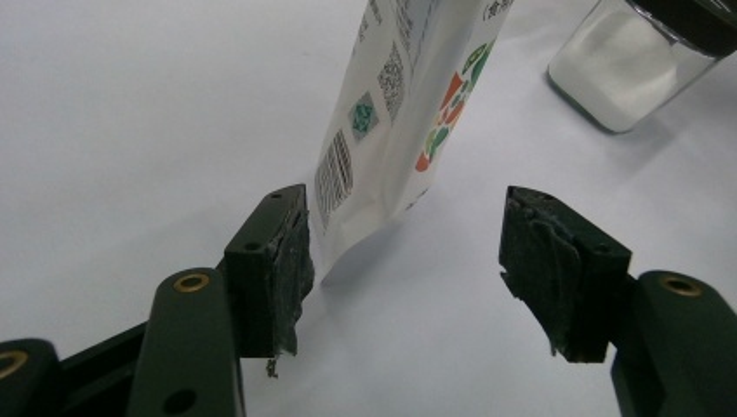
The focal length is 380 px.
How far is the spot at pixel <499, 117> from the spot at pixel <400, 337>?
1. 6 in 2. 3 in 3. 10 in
1
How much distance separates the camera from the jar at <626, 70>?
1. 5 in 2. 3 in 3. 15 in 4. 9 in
4
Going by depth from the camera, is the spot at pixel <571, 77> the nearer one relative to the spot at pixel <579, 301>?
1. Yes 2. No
2
